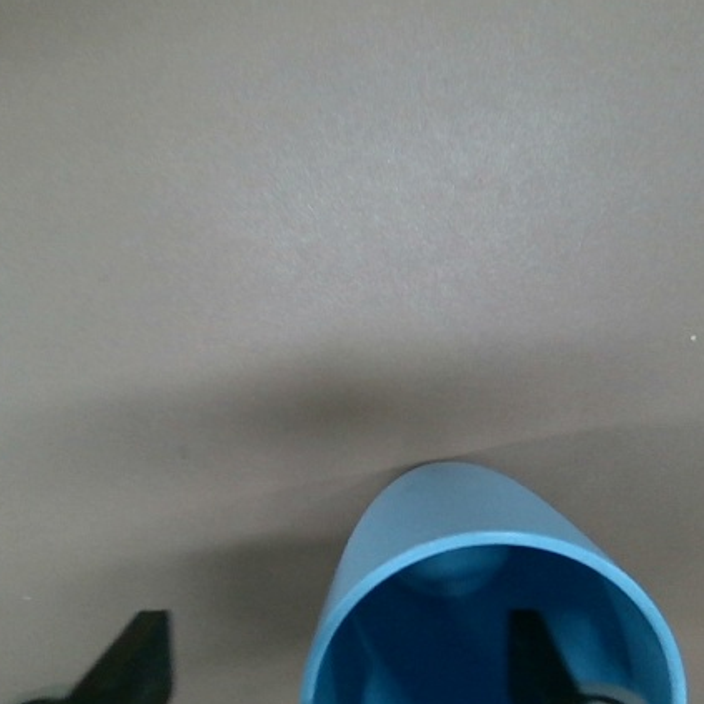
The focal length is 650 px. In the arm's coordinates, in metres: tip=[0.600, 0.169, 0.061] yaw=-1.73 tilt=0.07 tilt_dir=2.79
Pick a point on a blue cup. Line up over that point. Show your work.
Blue cup: pixel (420, 694)
Where the gripper would land: (339, 630)
Offset right in the image ~ 0.021 m
Offset up in the image ~ -0.031 m
Image right, in the arm's axes = (cos(yaw), sin(yaw)) = (cos(-1.73), sin(-1.73)) = (-0.159, -0.987)
Image up, in the arm's axes = (-sin(yaw), cos(yaw)) = (0.987, -0.159)
Move = offset right * image right + offset up * image up = 0.021 * (-0.159, -0.987) + (-0.031) * (0.987, -0.159) = (-0.034, -0.016) m
Goal = tip + move = (0.600, 0.169) + (-0.034, -0.016) = (0.566, 0.153) m
Length of the move = sqrt((-0.034)**2 + (-0.016)**2) = 0.038 m
Lined up before moving (within 0.02 m)? 0.038 >= 0.02, so no
